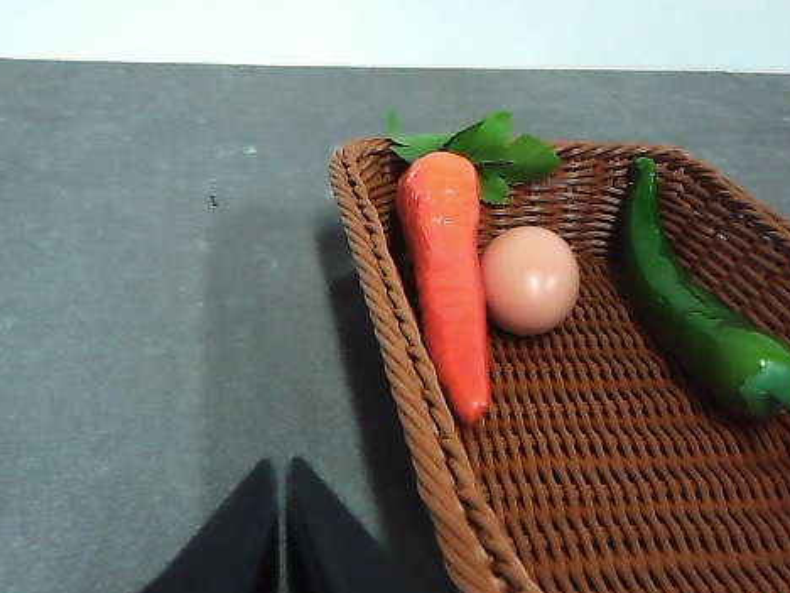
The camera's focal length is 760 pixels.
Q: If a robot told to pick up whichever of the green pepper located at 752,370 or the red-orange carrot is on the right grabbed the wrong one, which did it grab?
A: The red-orange carrot.
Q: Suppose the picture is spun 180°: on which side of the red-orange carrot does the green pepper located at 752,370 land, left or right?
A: Left.
